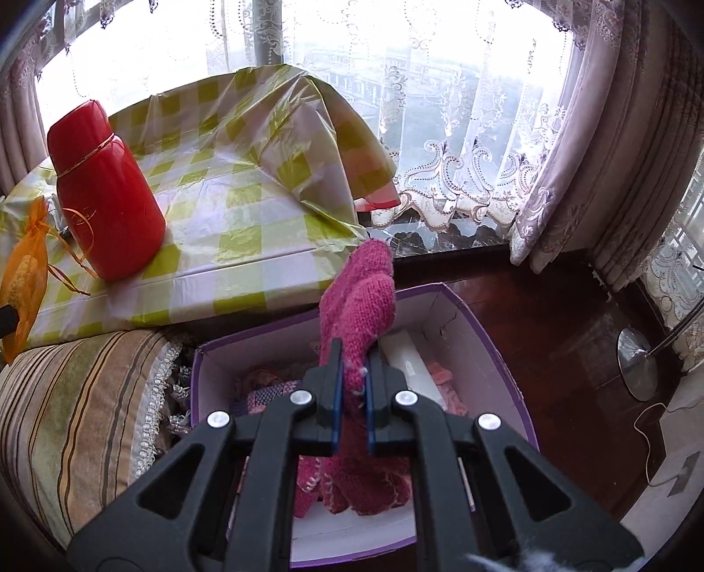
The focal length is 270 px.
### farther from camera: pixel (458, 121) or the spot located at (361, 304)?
pixel (458, 121)

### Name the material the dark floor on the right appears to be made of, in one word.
Wood

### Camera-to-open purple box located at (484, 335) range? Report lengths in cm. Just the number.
27.0

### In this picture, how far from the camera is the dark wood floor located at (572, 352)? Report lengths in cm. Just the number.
89.0

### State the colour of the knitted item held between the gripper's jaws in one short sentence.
The knitted item is pink.

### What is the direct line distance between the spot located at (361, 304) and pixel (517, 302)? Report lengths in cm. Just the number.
116.4

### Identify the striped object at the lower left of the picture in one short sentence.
It is a striped cushion with a fringed edge.

